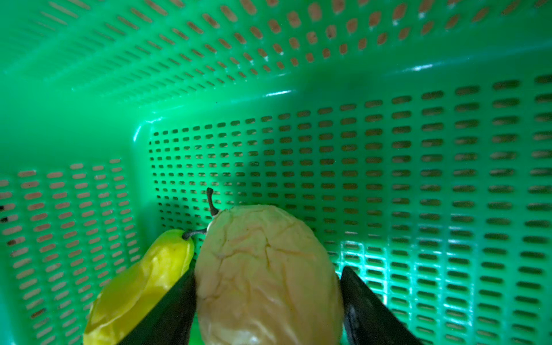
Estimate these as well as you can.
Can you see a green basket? yes
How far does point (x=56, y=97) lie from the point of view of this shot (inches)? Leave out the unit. 5.0
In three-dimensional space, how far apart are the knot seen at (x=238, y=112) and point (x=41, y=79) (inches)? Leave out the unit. can't see any knot
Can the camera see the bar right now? no
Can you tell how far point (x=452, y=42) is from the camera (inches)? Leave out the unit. 3.1
